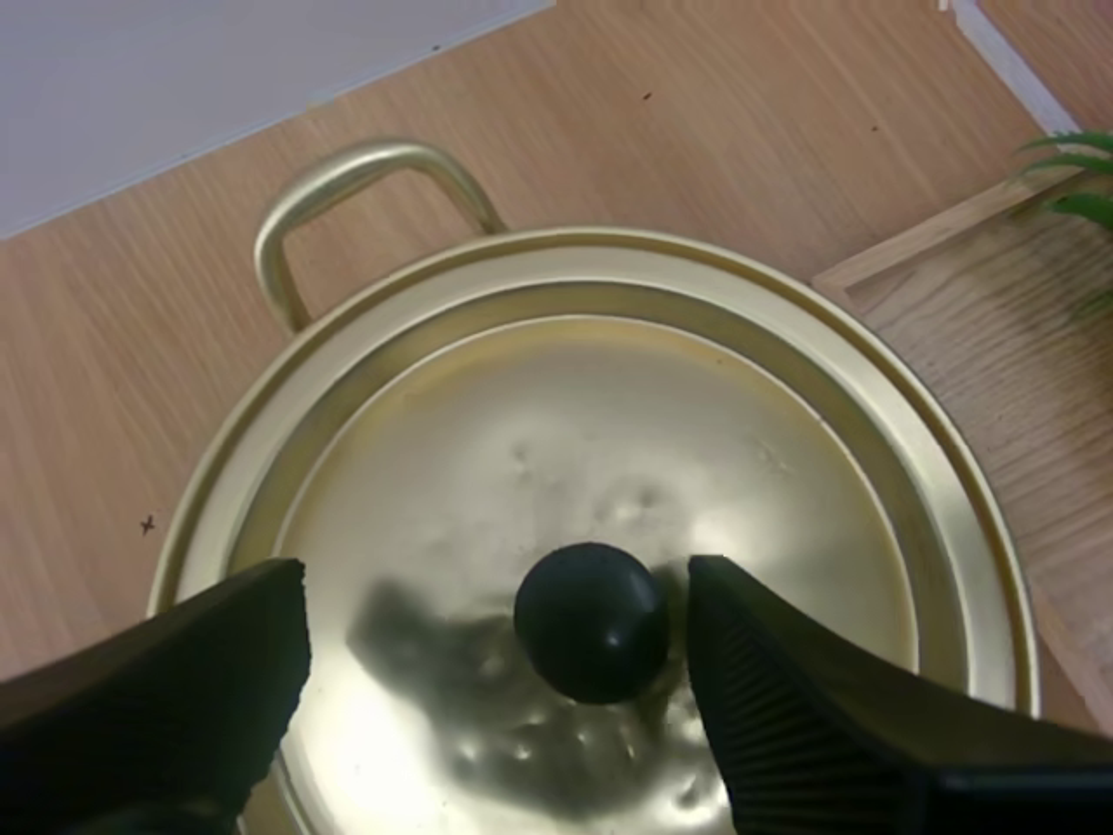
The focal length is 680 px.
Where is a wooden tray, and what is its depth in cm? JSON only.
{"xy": [976, 294], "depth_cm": 22.2}
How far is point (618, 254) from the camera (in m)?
0.149
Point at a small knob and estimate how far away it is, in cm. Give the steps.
Pixel: (588, 604)
Endpoints: (592, 543), (592, 703)
Span in the image = 703 − 543 = 160 px
Actual span ≈ 2.6 cm
Distance = focal length × actual span / span in the image = 680 × 2.6 / 160 = 11.1 cm
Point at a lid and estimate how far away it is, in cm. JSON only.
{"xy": [534, 392], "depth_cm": 14.5}
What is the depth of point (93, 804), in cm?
6.6
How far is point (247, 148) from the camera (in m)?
0.243
